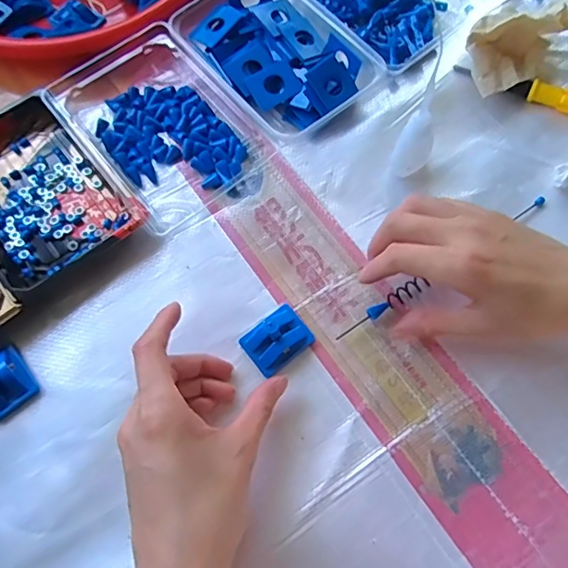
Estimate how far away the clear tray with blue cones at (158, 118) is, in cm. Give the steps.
Edges: (111, 51), (238, 208)
Actual span: about 16.5 cm
Span in pixels = sqrt((238 - 111)^2 + (208 - 51)^2) = 202 px
Focal length: about 520 px
Depth = focal length * actual span / span in pixels = 520 * 16.5 / 202 = 42.5 cm
